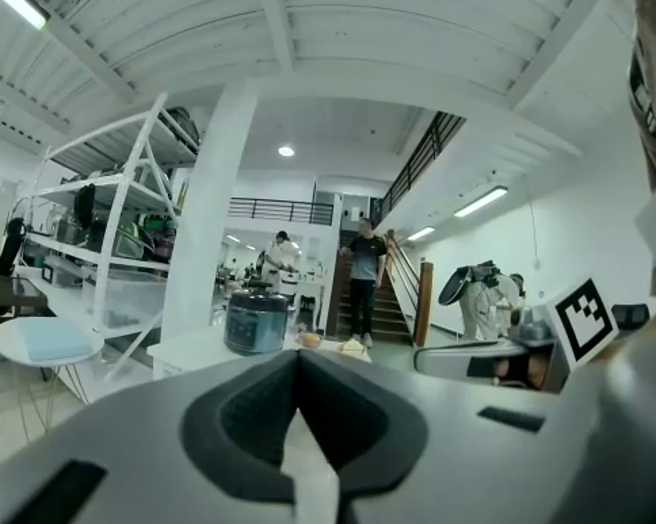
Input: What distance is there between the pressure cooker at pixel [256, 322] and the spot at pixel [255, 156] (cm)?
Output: 788 cm.
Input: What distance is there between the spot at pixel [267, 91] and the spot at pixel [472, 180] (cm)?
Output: 321 cm.
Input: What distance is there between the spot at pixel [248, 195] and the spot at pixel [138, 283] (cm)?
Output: 708 cm.
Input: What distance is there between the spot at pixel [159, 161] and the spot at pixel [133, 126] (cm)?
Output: 52 cm.
